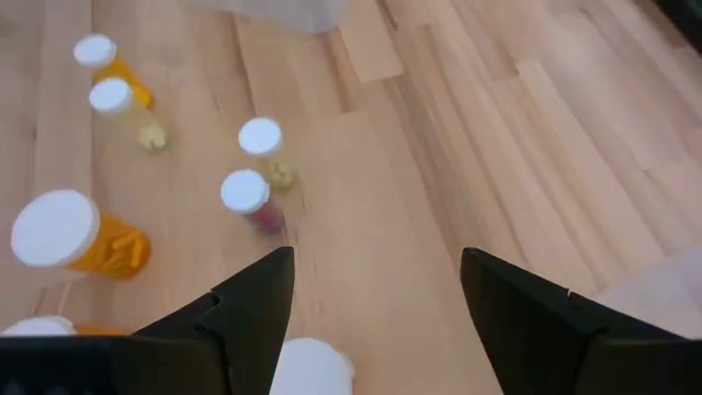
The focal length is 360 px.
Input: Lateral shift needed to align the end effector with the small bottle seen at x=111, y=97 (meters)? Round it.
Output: Left 0.17 m
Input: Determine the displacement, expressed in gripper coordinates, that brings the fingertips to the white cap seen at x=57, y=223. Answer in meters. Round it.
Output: Left 0.18 m, down 0.03 m, forward 0.09 m
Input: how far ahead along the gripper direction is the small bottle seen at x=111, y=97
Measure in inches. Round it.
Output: About 6 in
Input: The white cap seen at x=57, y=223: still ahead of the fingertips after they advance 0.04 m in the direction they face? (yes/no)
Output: Yes
